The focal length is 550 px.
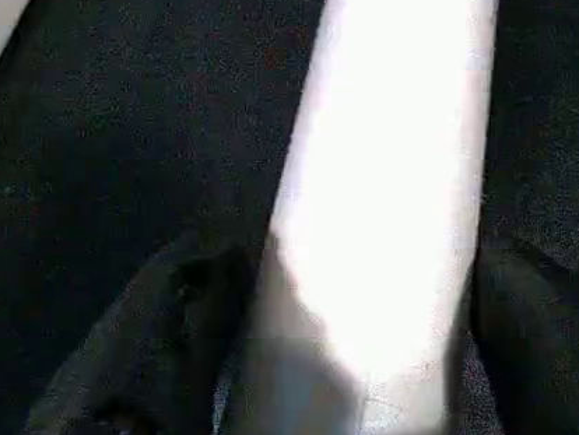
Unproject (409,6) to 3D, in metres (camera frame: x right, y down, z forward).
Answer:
(0.025, -0.043, 0.112)

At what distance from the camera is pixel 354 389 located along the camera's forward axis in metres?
0.085

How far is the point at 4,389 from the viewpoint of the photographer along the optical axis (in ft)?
0.505

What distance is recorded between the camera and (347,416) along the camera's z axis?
0.084 m

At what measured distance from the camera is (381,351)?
0.087 m

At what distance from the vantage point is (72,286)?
0.158 m

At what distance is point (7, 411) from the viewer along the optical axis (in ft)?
0.500

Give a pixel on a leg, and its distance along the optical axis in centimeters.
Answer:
(395, 189), 9.8 centimeters

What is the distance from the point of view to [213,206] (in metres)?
0.155

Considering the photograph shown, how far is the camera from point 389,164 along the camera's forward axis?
0.327 feet
